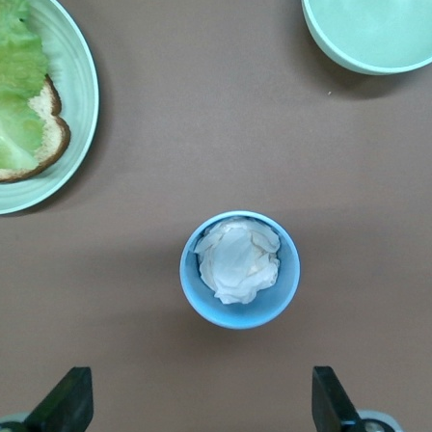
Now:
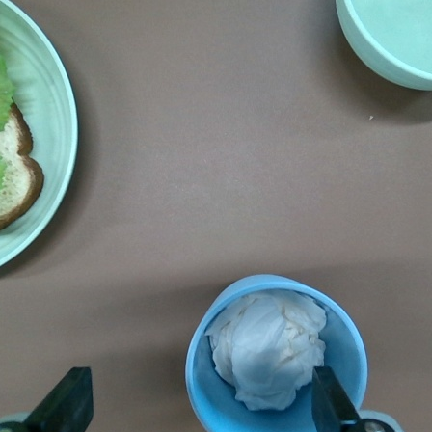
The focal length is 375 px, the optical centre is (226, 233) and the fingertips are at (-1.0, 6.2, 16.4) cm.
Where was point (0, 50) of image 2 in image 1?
[34, 28]
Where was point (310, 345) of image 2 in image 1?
[269, 263]
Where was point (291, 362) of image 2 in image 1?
[255, 275]
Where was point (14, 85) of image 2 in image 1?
[46, 57]
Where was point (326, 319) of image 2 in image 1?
[280, 244]
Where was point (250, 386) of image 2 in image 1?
[224, 288]
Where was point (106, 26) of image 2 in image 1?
[119, 8]
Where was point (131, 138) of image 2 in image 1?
[139, 103]
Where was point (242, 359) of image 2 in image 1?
[220, 270]
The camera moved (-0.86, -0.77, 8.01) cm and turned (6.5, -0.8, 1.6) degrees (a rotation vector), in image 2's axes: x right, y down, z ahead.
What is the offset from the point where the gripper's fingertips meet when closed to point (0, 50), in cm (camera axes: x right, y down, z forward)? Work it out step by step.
In image 1: (34, 28)
Lens distortion: small
Without the rotation = (34, 28) rotated by (-6.5, 0.8, -1.6) degrees = (46, 86)
Parallax in x = 46 - 0 = 46 px
Pixels from centre = 46 - 226 = -180 px
Depth = (focal length * move right - pixels from centre * move ahead) / parallax = (375 * (-0.86) - (-180) * 8.01) / 46 = (-322.5 - (-1441.8)) / 46 = 1119.3 / 46 = 24.3 cm
Right of the camera: about -14.9 cm
Down from the camera: about -12.0 cm
Offset = (right, down, depth) - fingertips = (-14.9, -12.0, 24.3) - (-1.0, 6.2, 16.4) = (-13.9, -18.2, 7.9) cm
Between the fingers? no
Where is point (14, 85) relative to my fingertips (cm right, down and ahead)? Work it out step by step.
In image 1: (46, 57)
Lens distortion: small
Without the rotation = (46, 57) rotated by (-6.5, 0.8, -1.6) degrees = (56, 112)
Parallax in x = 56 - 14 = 42 px
Pixels from centre = 56 - 226 = -170 px
Depth = (focal length * move right - pixels from centre * move ahead) / parallax = (375 * (-0.86) - (-170) * 8.01) / 42 = (-322.5 - (-1361.7)) / 42 = 1039.2 / 42 = 24.7 cm
Right of the camera: about -14.1 cm
Down from the camera: about -9.9 cm
Offset = (right, down, depth) - fingertips = (-14.1, -9.9, 24.7) - (-1.0, 6.2, 16.4) = (-13.1, -16.1, 8.3) cm
Between the fingers? no
